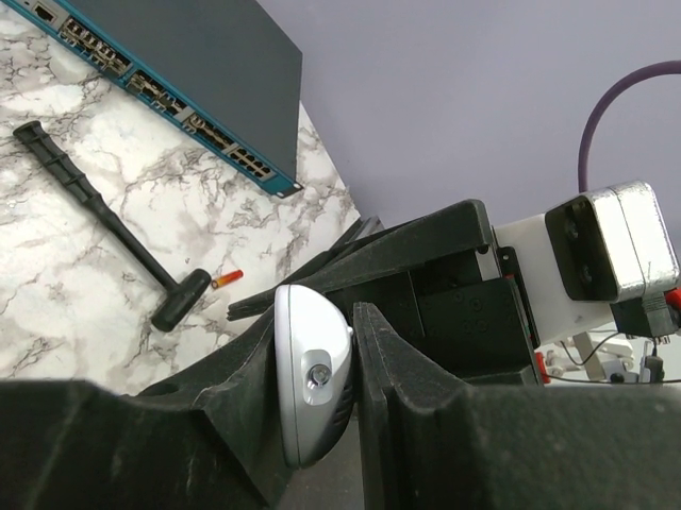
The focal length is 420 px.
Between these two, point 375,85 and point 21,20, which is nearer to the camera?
point 21,20

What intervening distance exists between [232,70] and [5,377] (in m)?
0.415

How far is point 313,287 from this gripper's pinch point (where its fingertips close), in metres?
0.041

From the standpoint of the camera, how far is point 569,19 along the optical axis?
1.954 feet

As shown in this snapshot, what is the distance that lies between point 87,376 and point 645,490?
37.4cm

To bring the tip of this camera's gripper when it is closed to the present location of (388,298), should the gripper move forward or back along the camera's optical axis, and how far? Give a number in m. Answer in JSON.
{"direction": "forward", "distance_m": 0.072}

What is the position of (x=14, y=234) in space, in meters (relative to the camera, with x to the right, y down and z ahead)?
(-0.248, -0.019, 0.310)

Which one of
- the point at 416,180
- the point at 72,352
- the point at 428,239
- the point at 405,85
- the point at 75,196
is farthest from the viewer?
the point at 416,180

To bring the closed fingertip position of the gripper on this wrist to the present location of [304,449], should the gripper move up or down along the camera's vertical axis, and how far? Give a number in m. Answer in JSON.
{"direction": "down", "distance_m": 0.027}

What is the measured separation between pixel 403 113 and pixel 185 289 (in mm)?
509

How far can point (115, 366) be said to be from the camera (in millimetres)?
342

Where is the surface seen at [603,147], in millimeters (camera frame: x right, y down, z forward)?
(414, -180, 655)

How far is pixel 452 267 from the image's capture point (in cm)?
20.6

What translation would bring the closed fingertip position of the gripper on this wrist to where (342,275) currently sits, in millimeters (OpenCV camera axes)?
(6, -12, 41)

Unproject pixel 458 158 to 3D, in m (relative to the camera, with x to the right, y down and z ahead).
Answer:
(0.203, -0.179, 0.735)

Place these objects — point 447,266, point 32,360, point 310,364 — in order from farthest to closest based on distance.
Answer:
point 32,360, point 447,266, point 310,364

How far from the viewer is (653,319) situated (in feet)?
0.489

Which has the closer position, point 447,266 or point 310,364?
point 310,364

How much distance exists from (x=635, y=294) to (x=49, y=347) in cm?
36.4

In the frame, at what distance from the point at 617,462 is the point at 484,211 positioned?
16.5cm

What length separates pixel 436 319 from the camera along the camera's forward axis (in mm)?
207

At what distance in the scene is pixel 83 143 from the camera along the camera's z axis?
14.85 inches

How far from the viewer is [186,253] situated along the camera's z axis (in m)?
0.438

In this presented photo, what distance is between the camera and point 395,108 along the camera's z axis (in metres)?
0.732

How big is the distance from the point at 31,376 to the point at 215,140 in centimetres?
31.5

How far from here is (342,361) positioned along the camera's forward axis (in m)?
0.106

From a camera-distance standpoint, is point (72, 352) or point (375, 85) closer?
point (72, 352)
